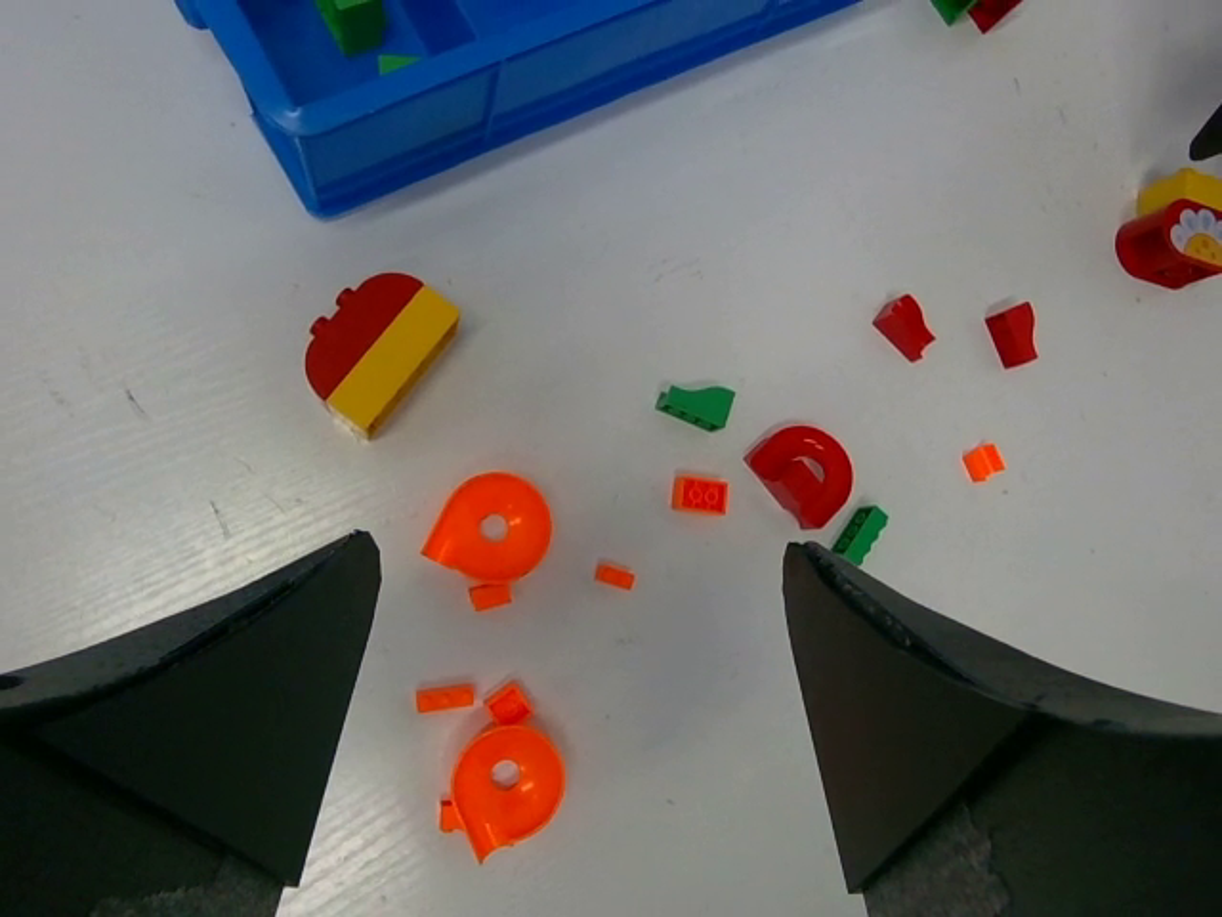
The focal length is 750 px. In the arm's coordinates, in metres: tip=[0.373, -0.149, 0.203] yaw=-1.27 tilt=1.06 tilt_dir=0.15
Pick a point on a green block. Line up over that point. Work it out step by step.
Green block: pixel (701, 409)
Where the gripper would land: (489, 565)
Error right in the picture ≈ 0.098 m
Error up in the picture ≈ 0.075 m
Picture right, in the arm's axes = (cos(yaw), sin(yaw)) = (cos(-1.27), sin(-1.27)) = (0.296, -0.955)
Picture up, in the arm's axes = (-sin(yaw), cos(yaw)) = (0.955, 0.296)
Move = error right × picture right + error up × picture up = 0.098 × (0.296, -0.955) + 0.075 × (0.955, 0.296) = (0.101, -0.071) m
New position = tip + move = (0.373, -0.149) + (0.101, -0.071) = (0.474, -0.220) m
Distance to move = √(0.101² + (-0.071)²) = 0.123 m
Lined up before moving (within 0.02 m)? 0.123 ≥ 0.02, so no
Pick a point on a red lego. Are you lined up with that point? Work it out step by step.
Red lego: pixel (902, 323)
Where the gripper would land: (489, 565)
Error right in the picture ≈ 0.212 m
Error up in the picture ≈ 0.130 m
Picture right, in the arm's axes = (cos(yaw), sin(yaw)) = (cos(-1.27), sin(-1.27)) = (0.296, -0.955)
Picture up, in the arm's axes = (-sin(yaw), cos(yaw)) = (0.955, 0.296)
Move = error right × picture right + error up × picture up = 0.212 × (0.296, -0.955) + 0.130 × (0.955, 0.296) = (0.187, -0.164) m
New position = tip + move = (0.373, -0.149) + (0.187, -0.164) = (0.560, -0.313) m
Distance to move = √(0.187² + (-0.164)²) = 0.249 m
Lined up (within 0.02 m)? 0.249 ≥ 0.02, so no
